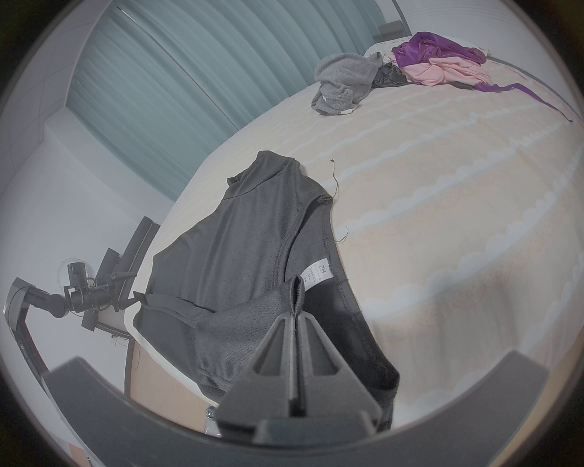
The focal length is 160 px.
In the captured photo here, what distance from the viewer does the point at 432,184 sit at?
0.120 m

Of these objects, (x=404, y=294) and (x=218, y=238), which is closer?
(x=404, y=294)

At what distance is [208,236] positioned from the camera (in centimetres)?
29.0

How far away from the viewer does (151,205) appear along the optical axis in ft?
5.978

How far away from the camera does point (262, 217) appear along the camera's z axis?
225 millimetres

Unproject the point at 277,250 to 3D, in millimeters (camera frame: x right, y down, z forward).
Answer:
(-16, 19, 177)

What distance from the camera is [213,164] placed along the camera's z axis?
2.600 feet

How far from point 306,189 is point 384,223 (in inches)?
4.03

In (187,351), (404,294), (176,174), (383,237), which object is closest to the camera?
(404,294)

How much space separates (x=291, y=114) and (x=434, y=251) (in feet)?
2.061

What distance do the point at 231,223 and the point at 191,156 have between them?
194.7 centimetres

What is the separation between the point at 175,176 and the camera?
1802mm

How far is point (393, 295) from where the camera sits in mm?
99

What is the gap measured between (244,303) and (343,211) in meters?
0.141

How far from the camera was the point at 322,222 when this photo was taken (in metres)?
0.166

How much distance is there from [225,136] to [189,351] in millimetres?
1824

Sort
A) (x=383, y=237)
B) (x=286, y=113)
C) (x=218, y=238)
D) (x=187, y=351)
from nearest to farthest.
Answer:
(x=383, y=237) < (x=187, y=351) < (x=218, y=238) < (x=286, y=113)

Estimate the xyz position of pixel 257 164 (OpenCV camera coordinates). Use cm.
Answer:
(-7.9, -15.8, 34.0)

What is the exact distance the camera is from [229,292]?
7.15 inches

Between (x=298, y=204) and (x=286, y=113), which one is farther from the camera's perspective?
(x=286, y=113)

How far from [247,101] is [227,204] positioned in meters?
1.459

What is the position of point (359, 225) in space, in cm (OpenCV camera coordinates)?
(6.5, -0.8, 14.5)

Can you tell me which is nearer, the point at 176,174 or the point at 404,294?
the point at 404,294
